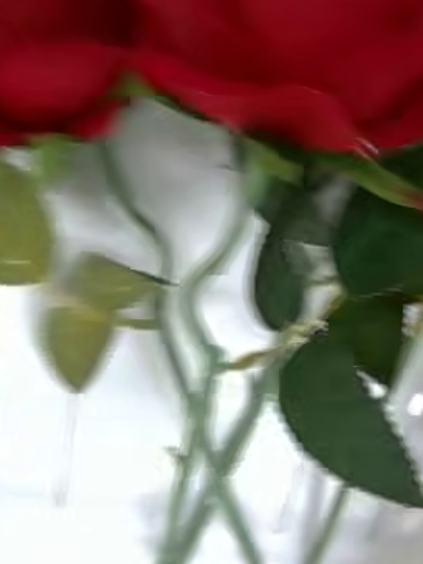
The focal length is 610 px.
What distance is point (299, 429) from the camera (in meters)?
0.178

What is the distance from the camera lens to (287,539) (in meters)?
0.310

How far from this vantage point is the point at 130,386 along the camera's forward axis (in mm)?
275

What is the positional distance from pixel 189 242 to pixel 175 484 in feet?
0.402

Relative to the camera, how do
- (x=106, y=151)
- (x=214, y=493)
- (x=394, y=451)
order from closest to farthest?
(x=394, y=451), (x=106, y=151), (x=214, y=493)

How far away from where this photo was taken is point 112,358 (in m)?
0.270

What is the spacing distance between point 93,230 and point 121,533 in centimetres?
15.7

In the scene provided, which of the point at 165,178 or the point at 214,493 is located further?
the point at 214,493

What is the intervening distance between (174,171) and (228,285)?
54 millimetres

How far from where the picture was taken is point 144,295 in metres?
0.252

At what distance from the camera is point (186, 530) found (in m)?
0.307

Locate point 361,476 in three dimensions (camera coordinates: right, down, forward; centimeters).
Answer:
(4.0, 5.2, 16.6)

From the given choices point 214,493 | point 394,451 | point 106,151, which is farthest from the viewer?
point 214,493

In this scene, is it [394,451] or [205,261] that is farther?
[205,261]

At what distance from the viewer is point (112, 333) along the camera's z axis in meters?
0.260

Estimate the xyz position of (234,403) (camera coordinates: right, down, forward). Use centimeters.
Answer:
(1.1, 5.5, 27.9)

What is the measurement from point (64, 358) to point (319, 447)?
0.127 metres

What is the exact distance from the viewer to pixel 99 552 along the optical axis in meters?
0.311

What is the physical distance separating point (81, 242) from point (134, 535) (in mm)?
154

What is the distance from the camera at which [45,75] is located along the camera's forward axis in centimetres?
15.6

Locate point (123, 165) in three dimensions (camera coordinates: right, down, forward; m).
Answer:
(-0.034, -0.045, 0.234)

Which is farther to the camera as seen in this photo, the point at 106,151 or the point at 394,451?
the point at 106,151

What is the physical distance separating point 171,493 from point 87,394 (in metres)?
0.066
